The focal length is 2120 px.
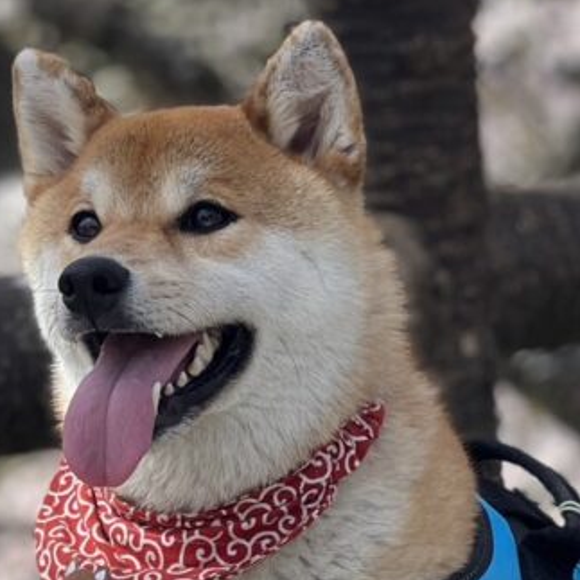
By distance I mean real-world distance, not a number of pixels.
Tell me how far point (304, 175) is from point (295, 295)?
0.64 ft

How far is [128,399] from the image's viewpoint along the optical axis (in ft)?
8.33

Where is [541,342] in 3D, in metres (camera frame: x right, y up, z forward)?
(0.50, -0.10, 4.30)

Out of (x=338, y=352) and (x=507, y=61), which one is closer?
(x=338, y=352)

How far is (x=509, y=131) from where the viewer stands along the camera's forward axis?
986 cm

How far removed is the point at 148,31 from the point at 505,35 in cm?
176

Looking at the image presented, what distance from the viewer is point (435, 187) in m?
3.96

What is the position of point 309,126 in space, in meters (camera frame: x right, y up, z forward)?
(0.03, 0.22, 2.82)

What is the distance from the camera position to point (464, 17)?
4027 millimetres

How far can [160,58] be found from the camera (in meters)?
10.4

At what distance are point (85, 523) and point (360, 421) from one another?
372mm

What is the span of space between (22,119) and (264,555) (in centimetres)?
73

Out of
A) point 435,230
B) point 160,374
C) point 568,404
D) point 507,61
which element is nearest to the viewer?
point 160,374

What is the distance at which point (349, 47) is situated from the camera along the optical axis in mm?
3966

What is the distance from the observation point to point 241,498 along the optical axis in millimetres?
2630

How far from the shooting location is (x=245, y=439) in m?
2.62

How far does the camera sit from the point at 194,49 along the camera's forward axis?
34.5 feet

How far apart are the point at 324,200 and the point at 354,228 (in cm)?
5

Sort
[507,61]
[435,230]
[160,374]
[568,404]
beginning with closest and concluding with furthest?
[160,374] < [435,230] < [568,404] < [507,61]

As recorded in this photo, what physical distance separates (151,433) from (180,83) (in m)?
8.00

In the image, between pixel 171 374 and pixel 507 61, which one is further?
pixel 507 61

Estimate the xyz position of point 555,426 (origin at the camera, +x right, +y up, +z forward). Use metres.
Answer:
(1.21, -0.62, 9.86)

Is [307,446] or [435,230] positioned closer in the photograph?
[307,446]
